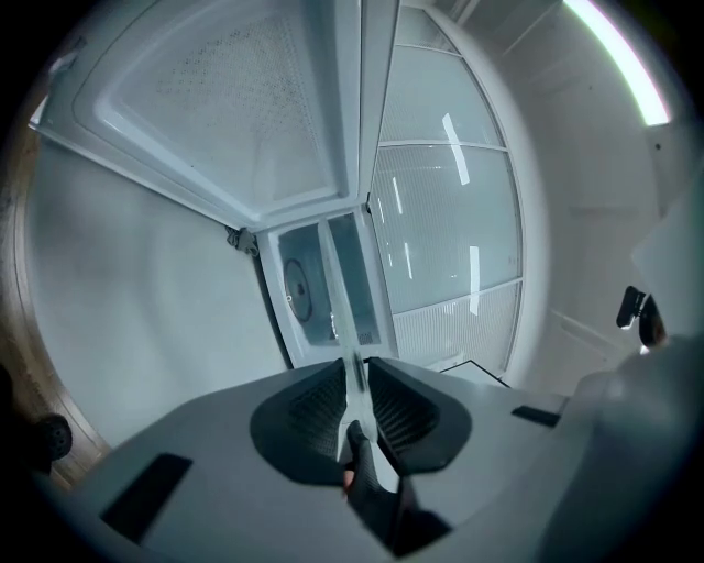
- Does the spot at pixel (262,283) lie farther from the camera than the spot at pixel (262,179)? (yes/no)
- Yes.
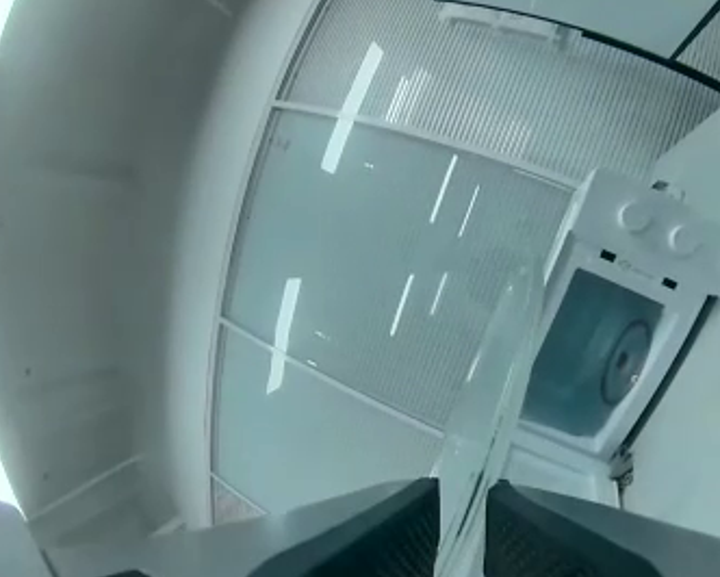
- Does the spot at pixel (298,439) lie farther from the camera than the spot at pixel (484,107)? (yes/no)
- Yes.
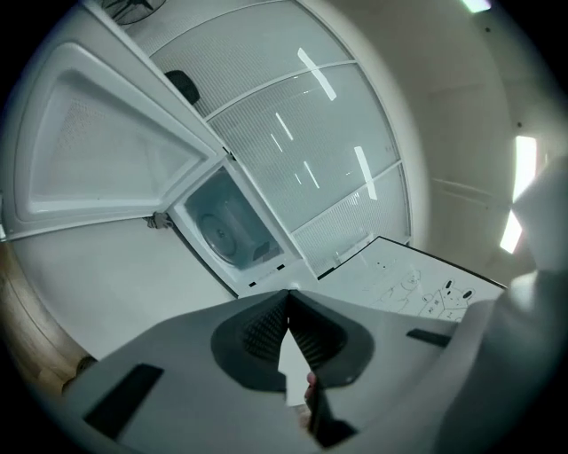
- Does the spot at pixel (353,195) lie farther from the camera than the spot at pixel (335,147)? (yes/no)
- Yes.
